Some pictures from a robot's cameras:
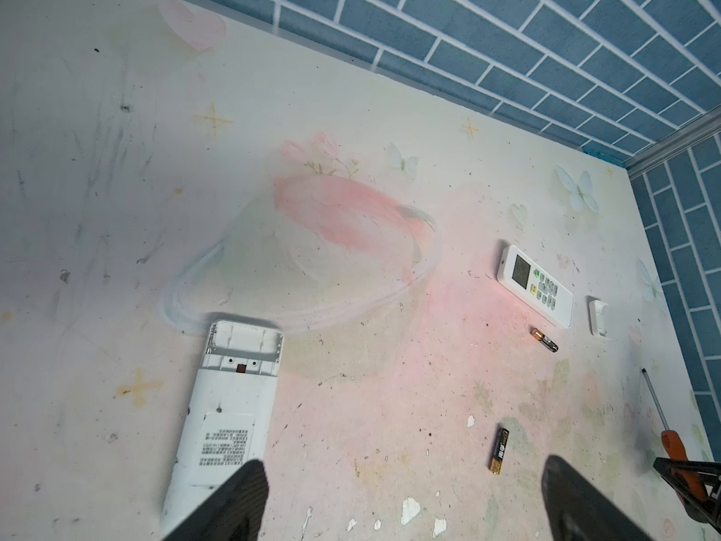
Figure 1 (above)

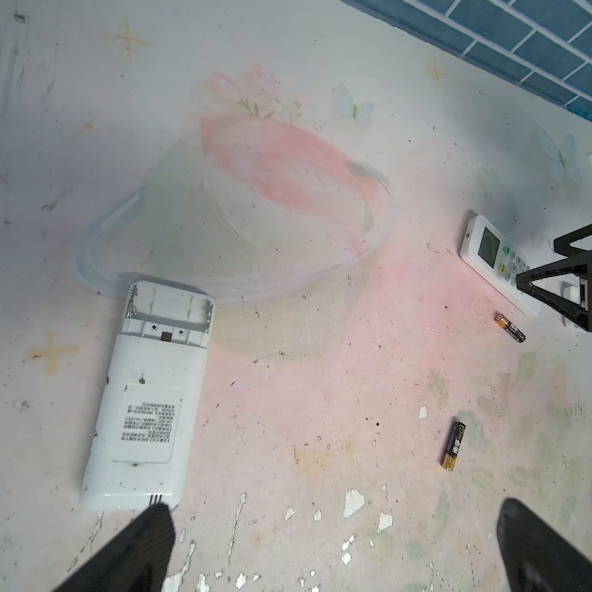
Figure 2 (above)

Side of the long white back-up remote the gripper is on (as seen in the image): right
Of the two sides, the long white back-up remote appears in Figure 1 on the right.
